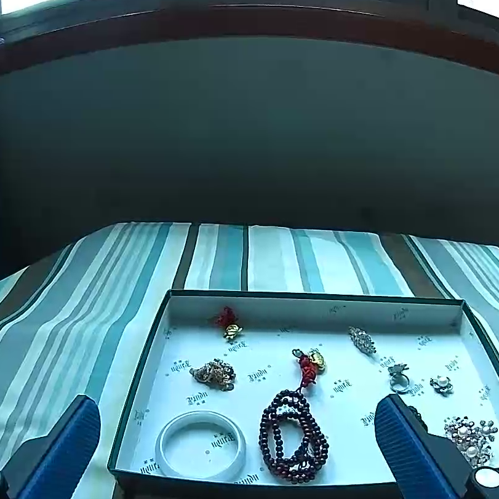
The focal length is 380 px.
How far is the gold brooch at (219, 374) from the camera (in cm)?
34.5
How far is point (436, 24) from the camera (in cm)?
56.3
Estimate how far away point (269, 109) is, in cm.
69.9
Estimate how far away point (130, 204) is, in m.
0.832
